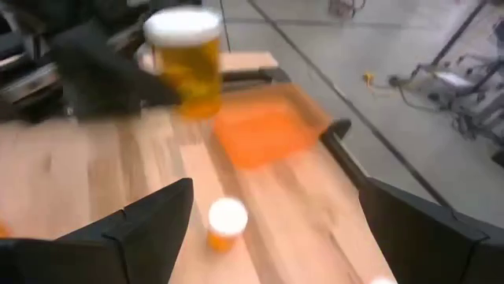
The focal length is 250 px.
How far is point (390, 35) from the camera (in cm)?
379.3
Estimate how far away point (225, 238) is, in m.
0.288
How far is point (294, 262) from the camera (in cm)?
33.8
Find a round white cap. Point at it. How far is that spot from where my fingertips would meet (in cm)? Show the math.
Where the fingertips would meet: pixel (277, 186), depth ≈ 10.9 cm
Round white cap: pixel (228, 217), depth ≈ 28.8 cm
Ahead = object depth − fingertip depth = 28.8 − 10.9 = 17.9 cm
Right of the fingertips ≈ -3.8 cm
Down from the fingertips ≈ 6.6 cm
Straight-line distance = √(ahead² + right² + down²) = √(17.9² + (-3.8)² + 6.6²) = 19.5 cm
